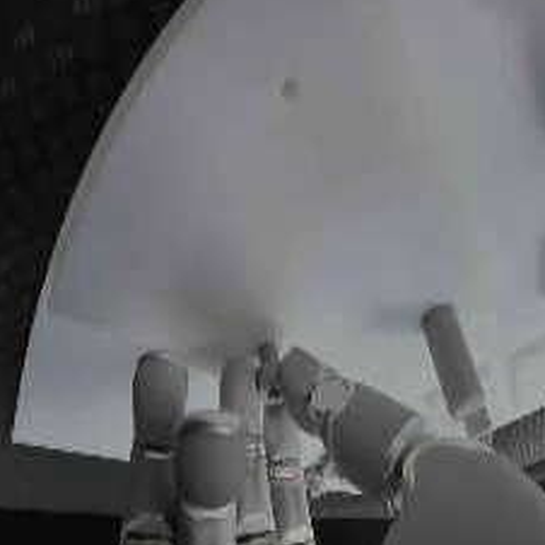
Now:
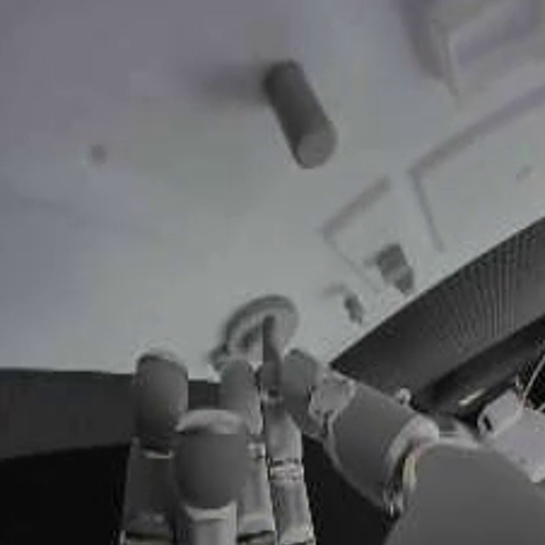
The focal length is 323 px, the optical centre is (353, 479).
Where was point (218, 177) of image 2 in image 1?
[359, 360]
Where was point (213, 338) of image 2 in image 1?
[312, 461]
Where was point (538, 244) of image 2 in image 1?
out of view
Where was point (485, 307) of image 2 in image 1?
[542, 436]
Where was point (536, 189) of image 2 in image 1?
out of view
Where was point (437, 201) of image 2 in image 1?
[524, 376]
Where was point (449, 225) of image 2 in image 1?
[528, 390]
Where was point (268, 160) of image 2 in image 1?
[402, 352]
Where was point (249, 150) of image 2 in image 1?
[390, 345]
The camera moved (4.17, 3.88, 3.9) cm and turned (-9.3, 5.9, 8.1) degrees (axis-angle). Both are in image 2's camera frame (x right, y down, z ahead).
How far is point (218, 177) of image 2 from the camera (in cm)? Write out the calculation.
Same point in image 1: (359, 360)
Lens distortion: too large to triangulate
Depth by eye ≈ 12.1 cm
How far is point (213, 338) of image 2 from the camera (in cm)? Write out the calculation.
Same point in image 1: (312, 461)
Lens distortion: too large to triangulate
Depth by eye ≈ 23.3 cm
